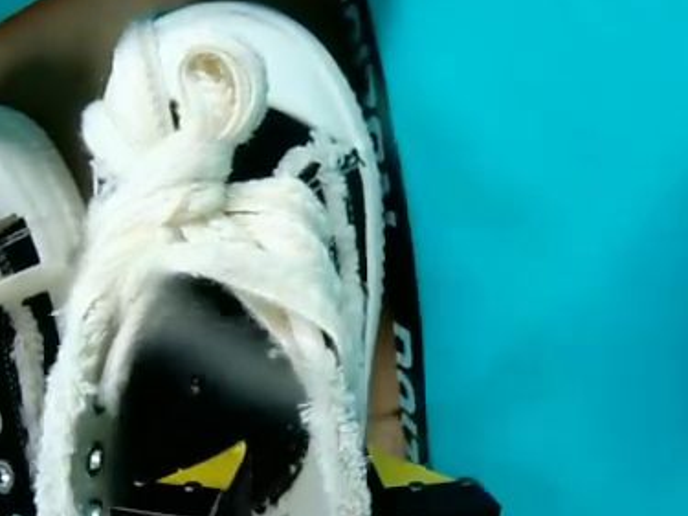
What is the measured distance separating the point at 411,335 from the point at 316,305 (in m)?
0.08

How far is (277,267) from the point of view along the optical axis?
3.06 inches

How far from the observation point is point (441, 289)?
0.12 metres

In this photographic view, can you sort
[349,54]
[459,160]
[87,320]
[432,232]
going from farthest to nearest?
[349,54] → [432,232] → [459,160] → [87,320]

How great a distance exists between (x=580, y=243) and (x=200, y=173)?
3.18 inches

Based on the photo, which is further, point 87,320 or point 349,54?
point 349,54

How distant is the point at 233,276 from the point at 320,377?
0.03 meters

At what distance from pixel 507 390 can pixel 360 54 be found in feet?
0.42

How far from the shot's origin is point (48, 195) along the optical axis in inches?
4.40

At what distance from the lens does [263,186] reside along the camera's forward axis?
0.284 ft

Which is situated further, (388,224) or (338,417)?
(388,224)

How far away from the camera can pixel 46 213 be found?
110 millimetres

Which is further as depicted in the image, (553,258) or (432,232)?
(432,232)

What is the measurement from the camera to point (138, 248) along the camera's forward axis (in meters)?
0.08

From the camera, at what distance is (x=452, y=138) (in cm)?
10.1

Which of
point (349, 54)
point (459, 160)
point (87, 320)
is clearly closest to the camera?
point (87, 320)

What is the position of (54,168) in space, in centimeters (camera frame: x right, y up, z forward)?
(-10.9, 3.9, 11.7)

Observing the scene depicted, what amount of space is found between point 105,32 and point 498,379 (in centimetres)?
20.6

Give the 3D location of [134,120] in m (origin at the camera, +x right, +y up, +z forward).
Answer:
(-0.051, 0.037, 0.084)

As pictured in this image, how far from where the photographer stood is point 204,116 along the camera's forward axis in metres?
0.08

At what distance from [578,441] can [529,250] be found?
0.05 m

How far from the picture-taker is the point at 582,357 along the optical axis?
6.9 centimetres

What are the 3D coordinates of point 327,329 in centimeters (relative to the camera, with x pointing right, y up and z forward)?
(-0.3, -1.4, 7.8)
